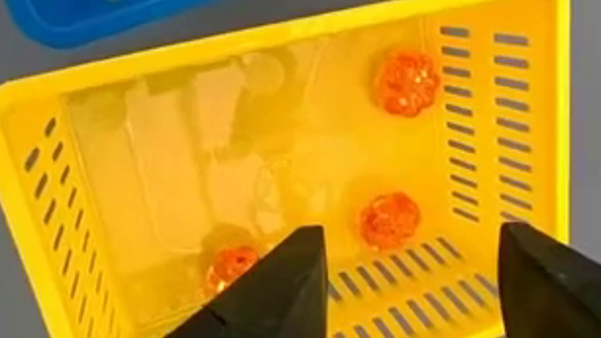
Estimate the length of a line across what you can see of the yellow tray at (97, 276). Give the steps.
Real span ≈ 15.5 cm
Opposite edges: (26, 274), (569, 165)
Span in the image = sqrt((569 - 26)^2 + (274 - 165)^2) = 554 px
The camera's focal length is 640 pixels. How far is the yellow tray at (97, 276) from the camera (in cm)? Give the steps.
Distance = focal length * real span / span in the image = 640 * 15.5 / 554 = 17.9 cm
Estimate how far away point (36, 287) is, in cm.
14.1
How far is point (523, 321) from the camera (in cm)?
9.2
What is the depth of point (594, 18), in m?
0.26
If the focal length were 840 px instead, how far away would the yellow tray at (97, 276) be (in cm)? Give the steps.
Distance = focal length * real span / span in the image = 840 * 15.5 / 554 = 23.5 cm
